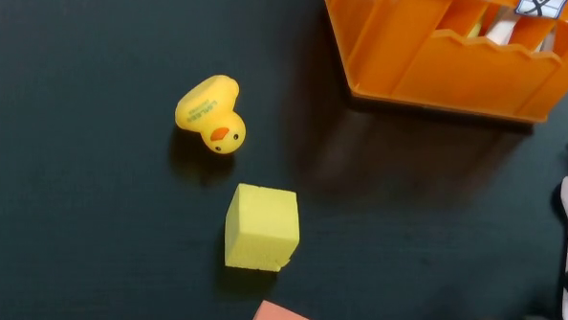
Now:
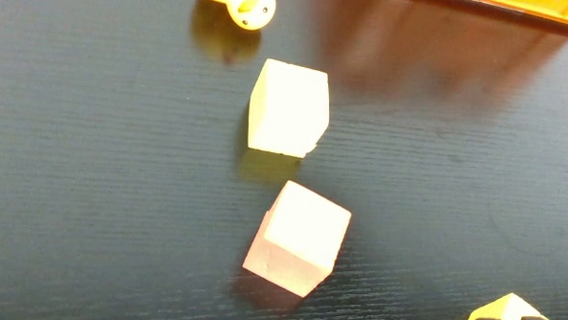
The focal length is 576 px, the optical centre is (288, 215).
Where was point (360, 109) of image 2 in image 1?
[332, 220]
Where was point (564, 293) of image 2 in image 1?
out of view
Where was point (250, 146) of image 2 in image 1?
[227, 264]
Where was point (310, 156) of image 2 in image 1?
[285, 270]
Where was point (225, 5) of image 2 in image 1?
[199, 133]
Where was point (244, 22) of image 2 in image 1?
[217, 148]
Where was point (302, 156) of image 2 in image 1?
[278, 270]
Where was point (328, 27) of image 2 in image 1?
[297, 145]
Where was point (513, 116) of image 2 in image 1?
[478, 215]
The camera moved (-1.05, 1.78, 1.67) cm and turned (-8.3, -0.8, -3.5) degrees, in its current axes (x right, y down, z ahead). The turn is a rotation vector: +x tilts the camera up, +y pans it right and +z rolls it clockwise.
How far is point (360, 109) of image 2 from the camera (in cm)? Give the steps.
Match in image 1: (332, 220)
Lens distortion: small
Without the rotation = (332, 220) rotated by (8.3, 0.8, 3.5) degrees = (343, 139)
Disparity in y = 139 − 109 = 30 px
Pixels from centre = 139 − 215 = -76 px
Depth = (focal length × move down − pixels from centre × move ahead) ÷ disparity = (576 × 1.78 − (-76) × 1.67) ÷ 30 = (1025.28 − (-126.92)) ÷ 30 = 1152.2 ÷ 30 = 38.4 cm
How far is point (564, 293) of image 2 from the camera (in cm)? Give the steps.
Match in image 1: out of view, so can't triangulate
Depth by eye ≈ 37.0 cm
